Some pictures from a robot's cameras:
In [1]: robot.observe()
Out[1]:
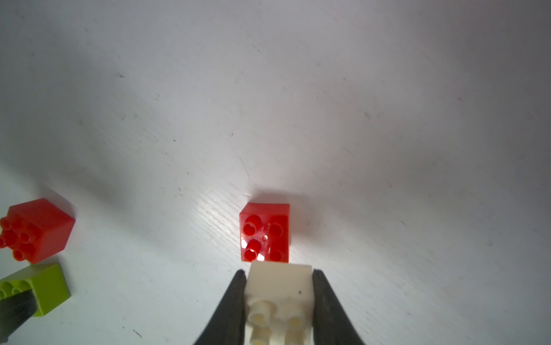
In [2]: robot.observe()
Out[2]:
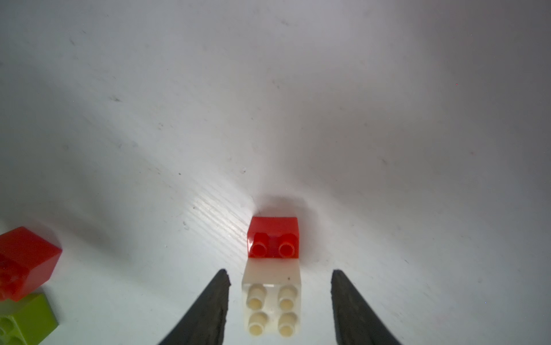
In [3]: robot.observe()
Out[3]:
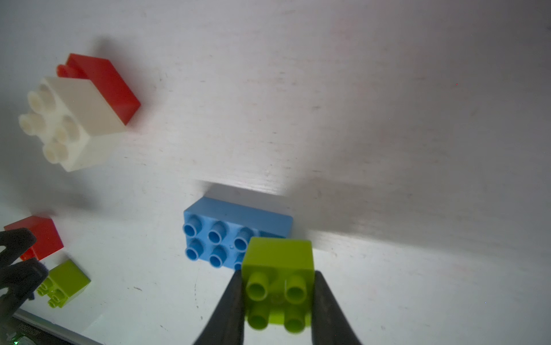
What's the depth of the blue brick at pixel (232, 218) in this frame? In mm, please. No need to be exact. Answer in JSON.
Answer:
{"value_mm": 112}
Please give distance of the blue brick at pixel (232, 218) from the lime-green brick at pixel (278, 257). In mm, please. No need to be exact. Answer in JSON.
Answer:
{"value_mm": 38}
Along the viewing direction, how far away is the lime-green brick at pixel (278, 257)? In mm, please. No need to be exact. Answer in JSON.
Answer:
{"value_mm": 87}
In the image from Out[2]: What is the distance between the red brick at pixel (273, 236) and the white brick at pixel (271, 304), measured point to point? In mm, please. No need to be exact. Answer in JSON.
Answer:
{"value_mm": 32}
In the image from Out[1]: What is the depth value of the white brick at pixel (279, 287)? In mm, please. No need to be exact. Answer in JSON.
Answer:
{"value_mm": 84}
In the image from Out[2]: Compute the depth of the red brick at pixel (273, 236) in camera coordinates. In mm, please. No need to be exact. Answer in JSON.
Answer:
{"value_mm": 113}
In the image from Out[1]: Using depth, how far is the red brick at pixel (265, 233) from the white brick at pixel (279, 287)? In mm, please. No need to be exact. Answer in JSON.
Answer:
{"value_mm": 40}
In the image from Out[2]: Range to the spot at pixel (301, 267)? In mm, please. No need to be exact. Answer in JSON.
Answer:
{"value_mm": 142}
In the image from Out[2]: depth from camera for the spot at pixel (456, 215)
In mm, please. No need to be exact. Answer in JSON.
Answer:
{"value_mm": 131}
